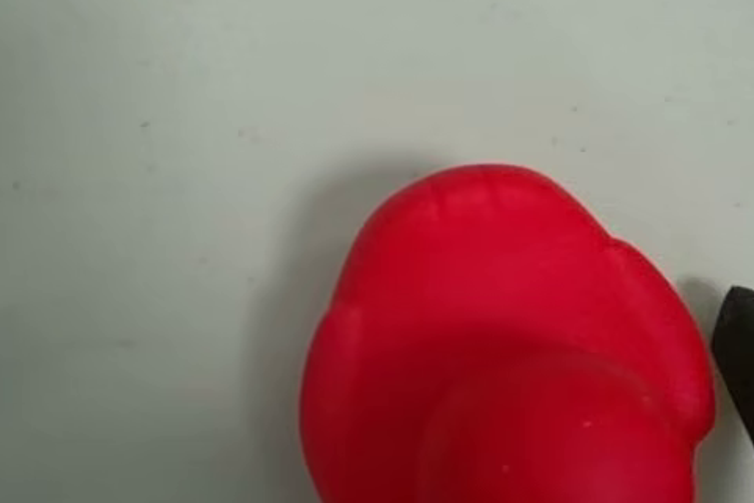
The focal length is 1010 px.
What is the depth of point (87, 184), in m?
0.138
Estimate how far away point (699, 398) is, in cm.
11.6
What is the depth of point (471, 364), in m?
0.110
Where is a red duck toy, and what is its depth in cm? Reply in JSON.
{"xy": [507, 403], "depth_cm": 9.6}
